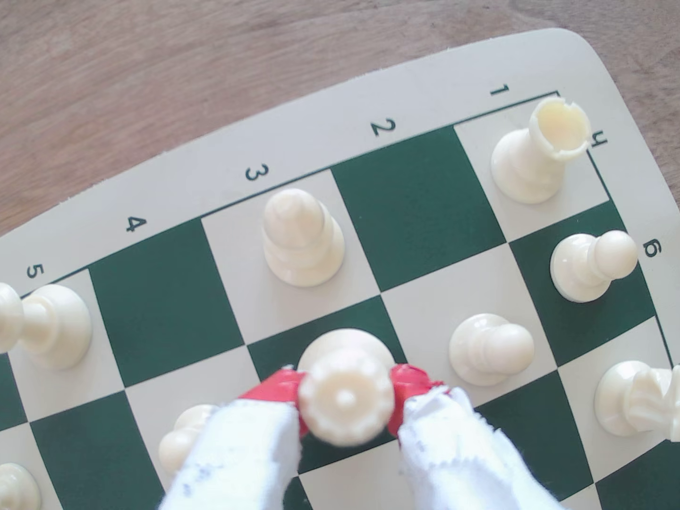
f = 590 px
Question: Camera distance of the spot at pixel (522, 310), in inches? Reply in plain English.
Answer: 5.9 inches, roughly.

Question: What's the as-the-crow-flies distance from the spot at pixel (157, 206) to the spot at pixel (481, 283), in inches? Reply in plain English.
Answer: I'd say 3.6 inches.

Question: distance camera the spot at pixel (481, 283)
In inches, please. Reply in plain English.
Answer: Looks like 6.0 inches.

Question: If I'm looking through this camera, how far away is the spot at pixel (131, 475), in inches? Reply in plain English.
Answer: The spot at pixel (131, 475) sits about 5.7 inches away.

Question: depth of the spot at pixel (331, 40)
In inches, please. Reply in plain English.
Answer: It's about 6.6 inches away.

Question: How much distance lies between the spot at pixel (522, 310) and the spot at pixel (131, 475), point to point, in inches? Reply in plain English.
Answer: roughly 4.6 inches

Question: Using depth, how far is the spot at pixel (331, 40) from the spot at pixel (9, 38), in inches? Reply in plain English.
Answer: 5.0 inches

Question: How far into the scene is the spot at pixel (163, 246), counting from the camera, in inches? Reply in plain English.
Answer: 6.1 inches from the camera.

